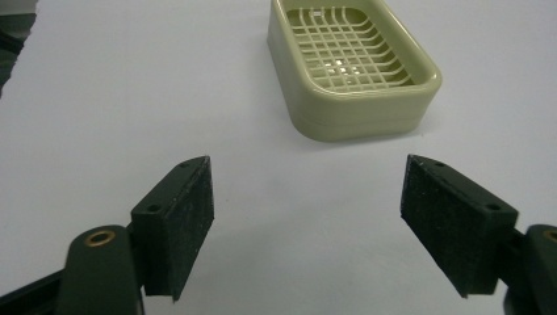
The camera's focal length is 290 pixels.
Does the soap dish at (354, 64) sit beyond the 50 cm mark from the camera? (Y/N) N.
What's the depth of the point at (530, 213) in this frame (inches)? Approximately 5.9 in.
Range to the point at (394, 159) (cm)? Approximately 16.6 cm.
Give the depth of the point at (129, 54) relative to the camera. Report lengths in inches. Approximately 8.1 in.
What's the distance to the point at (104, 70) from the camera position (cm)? Approximately 19.4 cm.
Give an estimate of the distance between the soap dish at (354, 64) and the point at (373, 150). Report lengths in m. Approximately 0.061 m.
